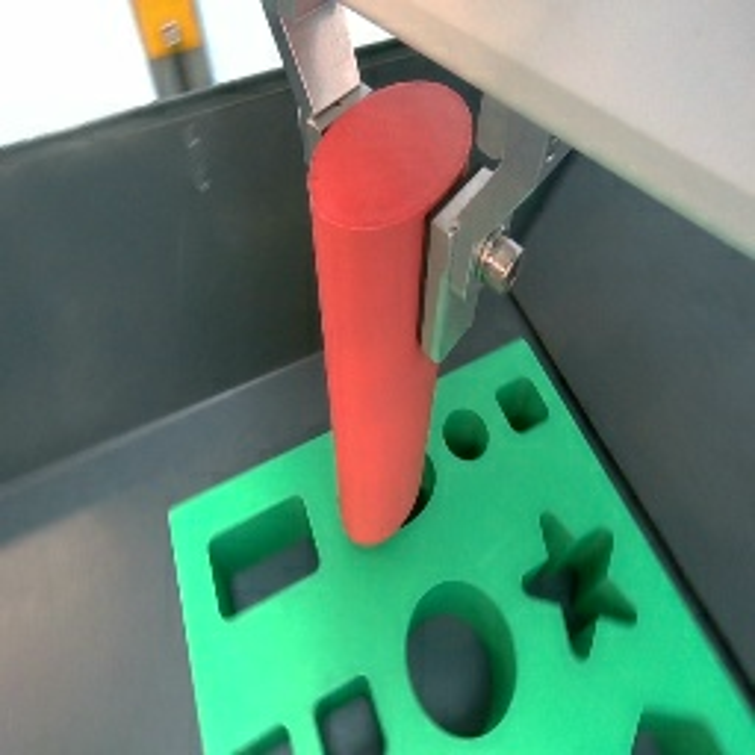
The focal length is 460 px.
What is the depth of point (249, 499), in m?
0.252
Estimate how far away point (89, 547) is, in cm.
28.9
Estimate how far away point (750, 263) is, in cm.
26.9
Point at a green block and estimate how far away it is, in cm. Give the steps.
Location: (520, 535)
Edge pixels: (175, 548), (650, 548)
Size in the image = 650 - 175 = 475 px
Physical size ≈ 25.0 cm
Distance from the camera = focal length × physical size / size in the image = 460 × 25.0 / 475 = 24.2 cm
